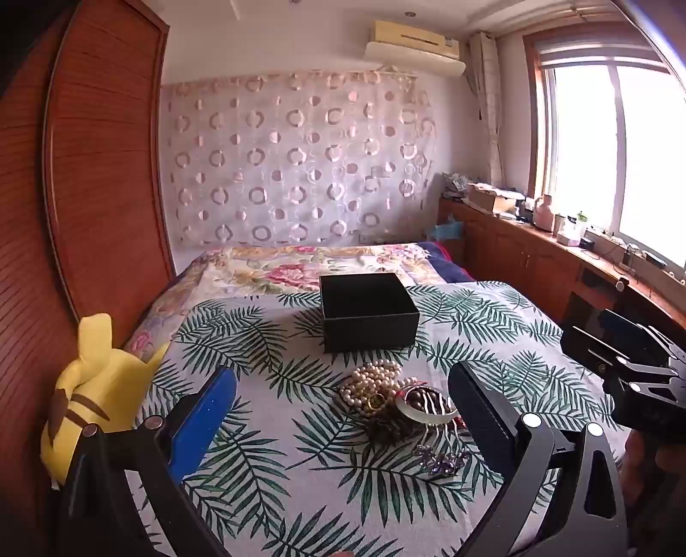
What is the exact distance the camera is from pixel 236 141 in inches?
67.30

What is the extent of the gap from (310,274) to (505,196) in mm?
1458

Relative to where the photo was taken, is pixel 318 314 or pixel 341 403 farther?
pixel 318 314

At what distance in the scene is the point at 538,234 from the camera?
4.008 feet

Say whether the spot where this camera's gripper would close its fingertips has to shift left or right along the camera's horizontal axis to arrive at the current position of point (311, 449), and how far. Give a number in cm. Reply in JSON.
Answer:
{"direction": "left", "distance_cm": 3.0}

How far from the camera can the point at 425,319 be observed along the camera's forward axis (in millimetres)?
417

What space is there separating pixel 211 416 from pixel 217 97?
2321 millimetres

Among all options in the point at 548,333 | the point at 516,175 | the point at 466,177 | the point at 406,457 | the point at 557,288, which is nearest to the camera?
the point at 406,457

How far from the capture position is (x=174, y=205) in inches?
71.76

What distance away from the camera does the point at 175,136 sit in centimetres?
155.0

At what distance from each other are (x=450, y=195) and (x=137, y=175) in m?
2.294

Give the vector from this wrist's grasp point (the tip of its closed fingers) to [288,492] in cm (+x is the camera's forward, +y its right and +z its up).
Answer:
(4.9, -4.7, -14.2)

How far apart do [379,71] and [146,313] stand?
2.334 m

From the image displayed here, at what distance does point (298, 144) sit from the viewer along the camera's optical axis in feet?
5.970

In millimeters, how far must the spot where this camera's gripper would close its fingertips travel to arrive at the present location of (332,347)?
217

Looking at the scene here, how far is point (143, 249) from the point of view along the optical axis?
2.991 ft

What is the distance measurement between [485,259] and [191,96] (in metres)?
2.641

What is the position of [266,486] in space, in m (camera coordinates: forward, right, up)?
(0.182, -0.069, -0.176)

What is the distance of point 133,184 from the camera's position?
2.541 feet

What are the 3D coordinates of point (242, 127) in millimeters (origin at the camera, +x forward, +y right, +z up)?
(1666, -781, 1282)

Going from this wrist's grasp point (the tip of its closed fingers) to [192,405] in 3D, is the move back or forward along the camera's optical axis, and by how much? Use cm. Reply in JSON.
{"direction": "back", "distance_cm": 5.6}

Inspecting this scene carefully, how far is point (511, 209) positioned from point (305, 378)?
1.923 m

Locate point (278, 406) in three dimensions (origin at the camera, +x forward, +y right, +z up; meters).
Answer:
(0.269, -0.072, -0.128)

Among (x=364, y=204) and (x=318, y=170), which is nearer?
(x=318, y=170)

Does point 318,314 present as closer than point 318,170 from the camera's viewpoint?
Yes

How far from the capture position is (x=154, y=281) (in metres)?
1.014

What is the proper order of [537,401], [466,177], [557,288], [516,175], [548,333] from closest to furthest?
[537,401] < [548,333] < [557,288] < [516,175] < [466,177]
